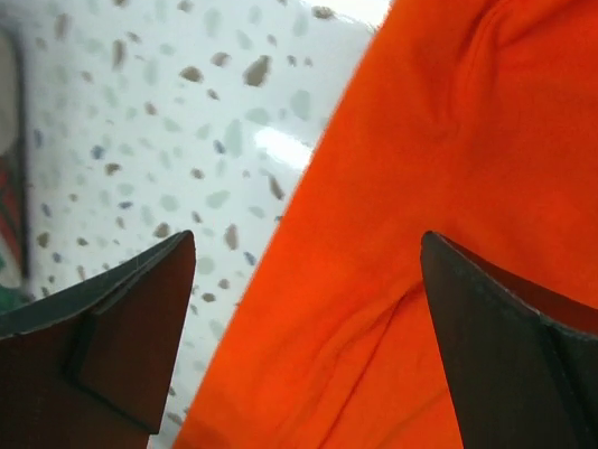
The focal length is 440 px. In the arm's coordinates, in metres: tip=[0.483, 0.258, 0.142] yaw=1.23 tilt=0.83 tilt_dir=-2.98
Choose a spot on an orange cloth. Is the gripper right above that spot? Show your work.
Orange cloth: pixel (495, 124)
Going straight down, the gripper lands at: (400, 190)
Offset right in the image ≈ 0.045 m
Offset up in the image ≈ 0.036 m
Image right, in the arm's axes = (cos(yaw), sin(yaw)) = (cos(1.23), sin(1.23)) = (0.334, 0.942)
Image up, in the arm's axes = (-sin(yaw), cos(yaw)) = (-0.942, 0.334)
Move = offset right × image right + offset up × image up = 0.045 × (0.334, 0.942) + 0.036 × (-0.942, 0.334) = (-0.019, 0.054) m
New position = tip + move = (0.483, 0.258) + (-0.019, 0.054) = (0.464, 0.312) m
Length of the move = √((-0.019)² + 0.054²) = 0.057 m
Lined up (within 0.02 m)? 0.057 ≥ 0.02, so no
